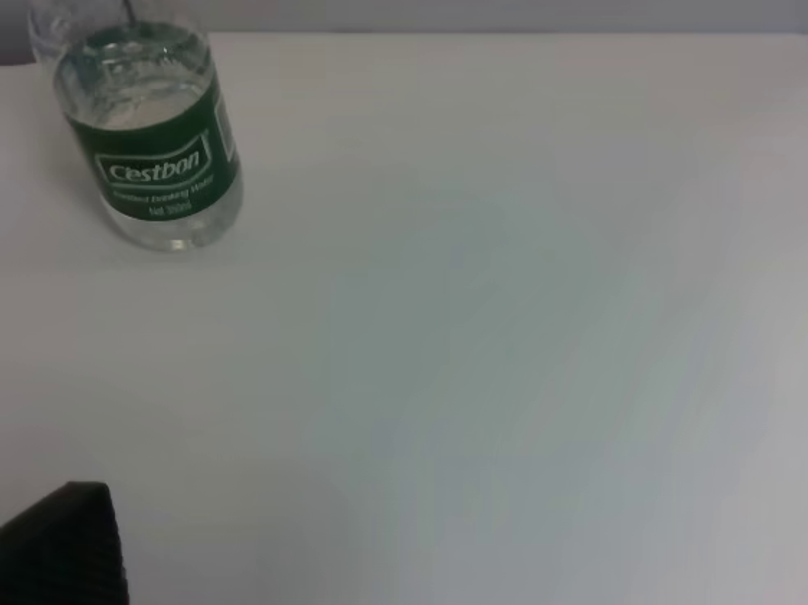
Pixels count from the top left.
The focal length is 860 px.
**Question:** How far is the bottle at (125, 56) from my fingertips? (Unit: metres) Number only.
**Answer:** 0.269

